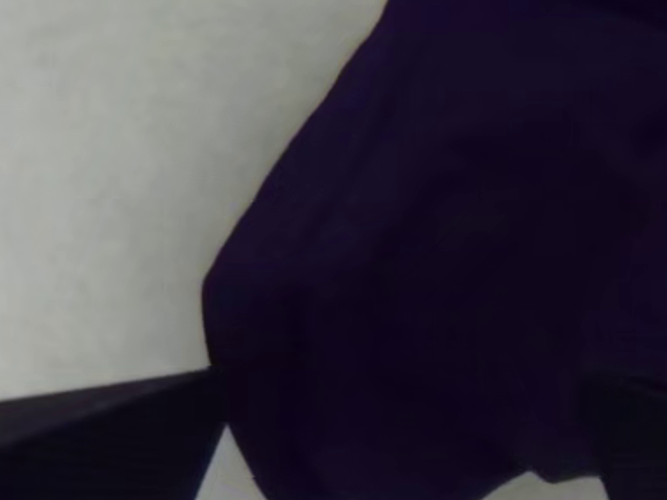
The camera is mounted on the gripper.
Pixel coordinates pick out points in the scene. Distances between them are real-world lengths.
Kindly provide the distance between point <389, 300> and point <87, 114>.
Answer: 4.2 inches
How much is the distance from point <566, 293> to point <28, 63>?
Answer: 7.3 inches
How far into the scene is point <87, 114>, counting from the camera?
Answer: 6.8 inches
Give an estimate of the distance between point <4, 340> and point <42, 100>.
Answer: 3.0 inches
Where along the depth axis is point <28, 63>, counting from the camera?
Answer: 6.7 inches
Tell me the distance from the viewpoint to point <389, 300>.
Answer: 6.5 inches
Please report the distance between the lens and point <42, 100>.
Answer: 6.7 inches
